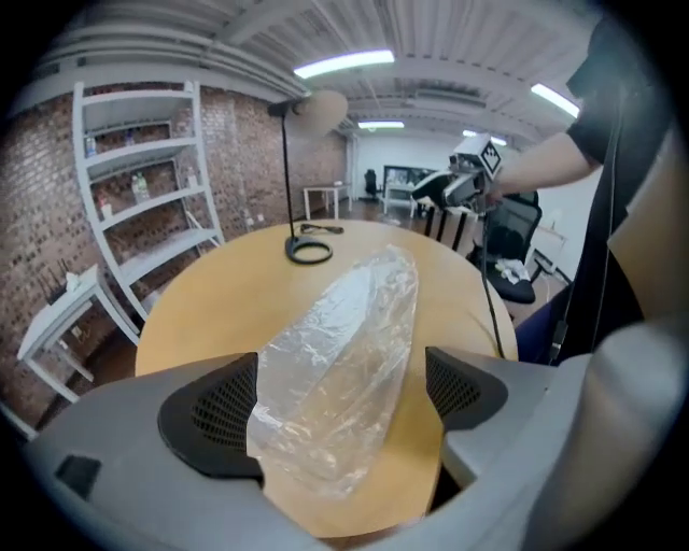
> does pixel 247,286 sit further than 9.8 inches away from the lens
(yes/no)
Yes
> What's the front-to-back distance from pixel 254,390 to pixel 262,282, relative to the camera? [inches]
11.9 inches
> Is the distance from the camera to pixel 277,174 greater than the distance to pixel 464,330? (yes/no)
Yes
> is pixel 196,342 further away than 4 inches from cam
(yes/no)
Yes
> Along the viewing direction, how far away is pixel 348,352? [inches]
9.8 inches
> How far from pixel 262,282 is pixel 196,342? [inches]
8.2 inches
